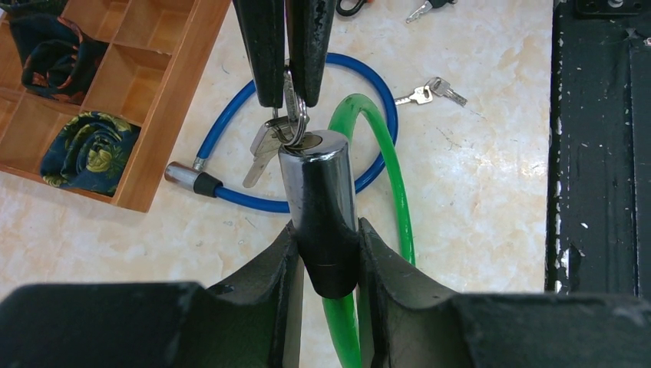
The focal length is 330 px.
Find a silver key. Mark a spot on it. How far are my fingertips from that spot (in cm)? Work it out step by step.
Where the fingertips would meet: pixel (330, 227), depth ≈ 14.9 cm
Silver key: pixel (421, 97), depth ≈ 35.3 cm
Ahead = object depth - fingertip depth = 35.3 - 14.9 = 20.4 cm
Right of the fingertips ≈ 9.7 cm
Down from the fingertips ≈ -11.1 cm
Total distance = √(ahead² + right² + down²) = √(20.4² + 9.7² + (-11.1)²) = 25.2 cm
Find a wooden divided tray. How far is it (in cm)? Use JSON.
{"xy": [159, 32], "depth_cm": 42.5}
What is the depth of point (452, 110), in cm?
34.7
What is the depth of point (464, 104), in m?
0.346
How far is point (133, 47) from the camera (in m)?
0.370
